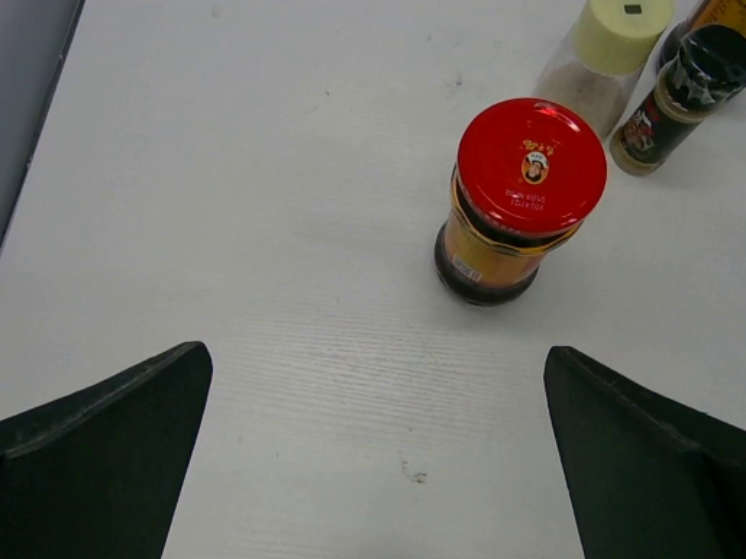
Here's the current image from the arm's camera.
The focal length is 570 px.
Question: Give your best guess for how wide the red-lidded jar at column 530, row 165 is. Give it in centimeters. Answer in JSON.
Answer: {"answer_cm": 5.9}

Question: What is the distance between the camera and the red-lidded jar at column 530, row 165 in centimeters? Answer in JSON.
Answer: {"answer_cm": 23.8}

